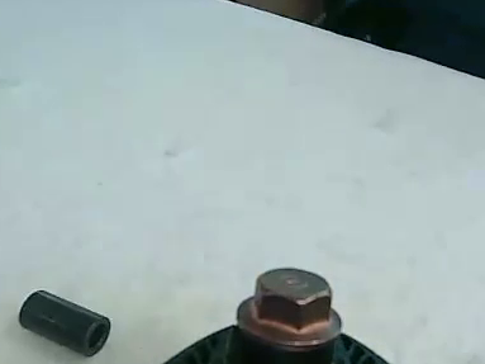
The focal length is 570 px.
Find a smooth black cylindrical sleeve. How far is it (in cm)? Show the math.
Position in the image: (58, 320)
Edge pixels: (23, 303), (106, 341)
Size in pixels = sqrt((106 - 23)^2 + (341 - 303)^2) = 91 px
True size ≈ 3.8 cm
Depth = focal length * true size / size in pixels = 570 * 3.8 / 91 = 23.8 cm
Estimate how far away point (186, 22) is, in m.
0.483
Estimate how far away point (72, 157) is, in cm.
34.2
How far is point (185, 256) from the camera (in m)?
0.290
